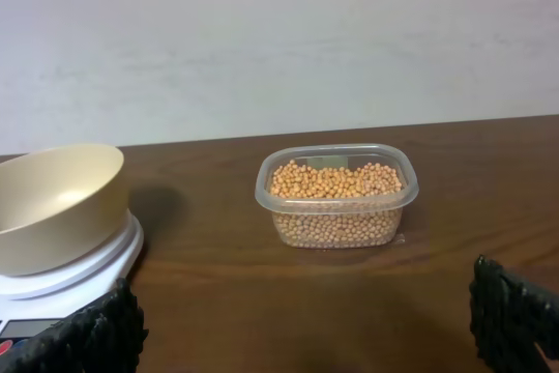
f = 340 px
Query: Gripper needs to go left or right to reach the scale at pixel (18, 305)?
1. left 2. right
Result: 1
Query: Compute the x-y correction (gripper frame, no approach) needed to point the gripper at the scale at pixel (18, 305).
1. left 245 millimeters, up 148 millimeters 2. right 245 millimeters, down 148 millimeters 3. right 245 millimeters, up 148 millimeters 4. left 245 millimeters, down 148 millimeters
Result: 4
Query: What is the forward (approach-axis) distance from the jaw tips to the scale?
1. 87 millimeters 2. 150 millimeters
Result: 2
